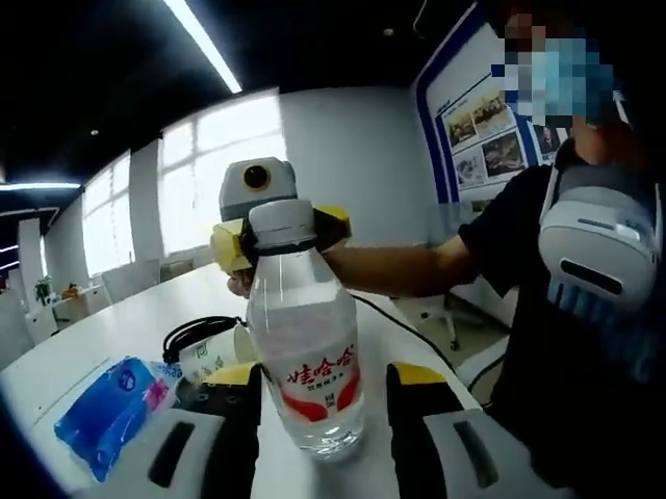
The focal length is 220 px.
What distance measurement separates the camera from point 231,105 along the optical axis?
2024 mm

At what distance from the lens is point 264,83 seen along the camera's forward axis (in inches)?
76.91

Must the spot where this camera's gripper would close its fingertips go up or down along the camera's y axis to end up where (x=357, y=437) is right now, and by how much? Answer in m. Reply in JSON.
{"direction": "down", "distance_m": 0.081}

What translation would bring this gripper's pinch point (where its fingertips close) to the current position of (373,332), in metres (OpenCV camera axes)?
(0.066, 0.052, 0.193)

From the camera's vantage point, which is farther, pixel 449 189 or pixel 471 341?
pixel 449 189

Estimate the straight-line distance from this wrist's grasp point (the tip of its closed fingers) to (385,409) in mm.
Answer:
106

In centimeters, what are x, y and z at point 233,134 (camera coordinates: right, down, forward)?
(-115.6, -154.1, 211.4)

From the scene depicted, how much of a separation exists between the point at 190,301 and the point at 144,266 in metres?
1.29

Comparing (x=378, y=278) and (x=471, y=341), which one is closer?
(x=378, y=278)

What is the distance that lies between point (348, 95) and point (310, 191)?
1.29m

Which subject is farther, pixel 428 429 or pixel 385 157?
pixel 385 157

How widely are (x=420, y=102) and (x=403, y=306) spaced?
2.29m

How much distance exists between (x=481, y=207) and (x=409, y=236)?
955mm

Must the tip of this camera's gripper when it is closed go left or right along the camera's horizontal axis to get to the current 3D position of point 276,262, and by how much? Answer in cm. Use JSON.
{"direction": "left", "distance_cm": 2.3}

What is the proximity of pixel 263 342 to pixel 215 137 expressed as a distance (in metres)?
2.91

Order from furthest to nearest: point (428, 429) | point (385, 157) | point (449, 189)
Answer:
point (385, 157), point (449, 189), point (428, 429)

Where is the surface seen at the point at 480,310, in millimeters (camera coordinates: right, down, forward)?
(1379, 428, 1663)

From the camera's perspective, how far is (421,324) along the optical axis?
1743 millimetres

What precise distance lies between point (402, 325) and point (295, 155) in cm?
230.7

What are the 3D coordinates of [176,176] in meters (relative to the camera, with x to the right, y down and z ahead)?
(-2.000, -1.138, 2.178)

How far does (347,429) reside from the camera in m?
0.11

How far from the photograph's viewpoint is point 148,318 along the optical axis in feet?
1.53

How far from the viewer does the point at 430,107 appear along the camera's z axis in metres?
1.69

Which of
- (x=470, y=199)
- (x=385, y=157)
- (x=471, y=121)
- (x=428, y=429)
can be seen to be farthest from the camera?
(x=385, y=157)

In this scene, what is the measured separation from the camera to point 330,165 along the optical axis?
2197mm

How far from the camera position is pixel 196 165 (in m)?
2.17

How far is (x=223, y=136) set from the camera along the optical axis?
2113 mm
